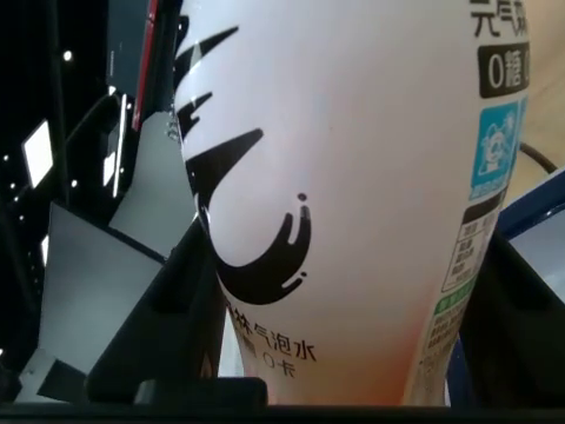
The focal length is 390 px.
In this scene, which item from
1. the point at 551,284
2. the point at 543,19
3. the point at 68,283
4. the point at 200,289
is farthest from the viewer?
the point at 68,283

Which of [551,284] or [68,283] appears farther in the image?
[68,283]

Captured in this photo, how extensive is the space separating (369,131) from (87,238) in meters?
0.639

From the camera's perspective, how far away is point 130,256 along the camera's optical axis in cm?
62.9

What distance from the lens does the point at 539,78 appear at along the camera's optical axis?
0.853 ft

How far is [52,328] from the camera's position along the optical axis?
2.713 ft

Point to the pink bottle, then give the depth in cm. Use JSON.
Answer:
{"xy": [333, 140], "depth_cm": 5.8}

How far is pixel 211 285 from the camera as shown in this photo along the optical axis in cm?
9.1

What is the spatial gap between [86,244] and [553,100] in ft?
2.049

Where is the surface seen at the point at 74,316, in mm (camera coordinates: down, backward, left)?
(200, -773, 396)

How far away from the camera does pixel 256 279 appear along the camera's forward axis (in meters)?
0.073

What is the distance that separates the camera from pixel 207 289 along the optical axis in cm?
9.0

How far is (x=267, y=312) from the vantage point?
7.6cm

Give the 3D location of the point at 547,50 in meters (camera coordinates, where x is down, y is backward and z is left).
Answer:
(-0.115, -0.263, -0.188)

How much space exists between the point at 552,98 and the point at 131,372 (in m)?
0.285

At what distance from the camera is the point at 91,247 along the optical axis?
2.067ft

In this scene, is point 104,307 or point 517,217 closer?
point 517,217
